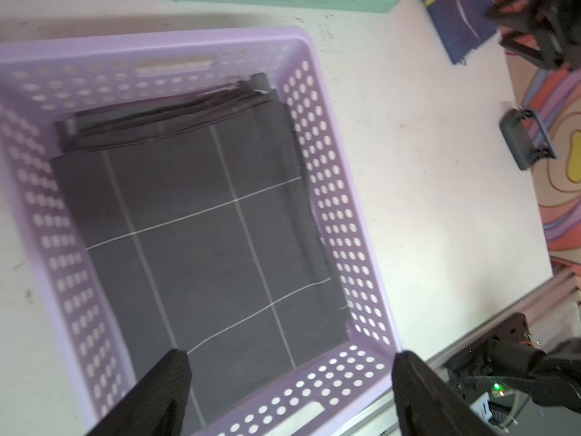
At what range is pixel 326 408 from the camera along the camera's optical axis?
0.849 ft

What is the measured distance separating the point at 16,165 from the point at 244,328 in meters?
0.20

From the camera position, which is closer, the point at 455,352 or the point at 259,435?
the point at 259,435

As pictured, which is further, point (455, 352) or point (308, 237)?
point (455, 352)

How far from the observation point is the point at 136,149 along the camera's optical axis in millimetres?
225

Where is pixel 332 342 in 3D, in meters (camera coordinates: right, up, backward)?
(0.043, -0.117, -0.281)

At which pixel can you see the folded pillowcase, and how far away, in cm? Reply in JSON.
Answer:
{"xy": [201, 232], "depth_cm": 24.1}

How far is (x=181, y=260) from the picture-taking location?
23.3 centimetres

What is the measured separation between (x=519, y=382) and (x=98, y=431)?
514 mm

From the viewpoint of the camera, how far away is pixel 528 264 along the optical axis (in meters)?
0.52

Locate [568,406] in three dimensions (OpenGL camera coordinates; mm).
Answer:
(339, -215, -340)

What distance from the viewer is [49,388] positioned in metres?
0.23

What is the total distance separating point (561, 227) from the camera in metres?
0.58

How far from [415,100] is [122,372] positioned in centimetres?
49.0

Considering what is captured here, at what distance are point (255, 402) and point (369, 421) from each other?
0.17m

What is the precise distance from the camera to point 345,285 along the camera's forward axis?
32.3 centimetres

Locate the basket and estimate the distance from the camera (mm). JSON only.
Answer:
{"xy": [338, 208], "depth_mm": 289}

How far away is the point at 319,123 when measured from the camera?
27.3 cm

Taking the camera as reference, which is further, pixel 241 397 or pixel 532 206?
pixel 532 206
